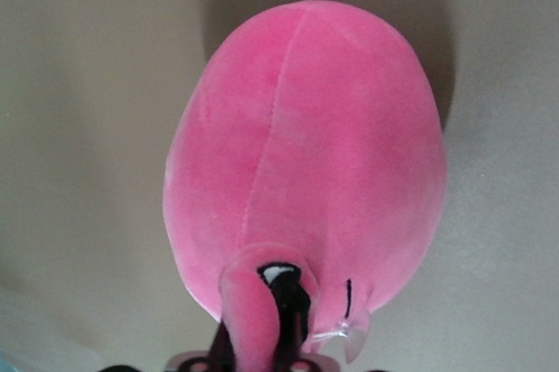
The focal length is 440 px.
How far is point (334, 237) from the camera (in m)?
0.162
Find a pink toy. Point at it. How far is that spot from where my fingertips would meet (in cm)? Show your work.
Where the fingertips would meet: at (259, 354), depth: about 16.4 cm
Pink toy: at (308, 165), depth: about 16.3 cm
Ahead = object depth - fingertip depth = 16.3 - 16.4 = -0.1 cm
Right of the fingertips: about 1.8 cm
Down from the fingertips: about -7.1 cm
Distance = sqrt(ahead^2 + right^2 + down^2) = sqrt((-0.1)^2 + 1.8^2 + (-7.1)^2) = 7.3 cm
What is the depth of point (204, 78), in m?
0.190
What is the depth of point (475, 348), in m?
0.345
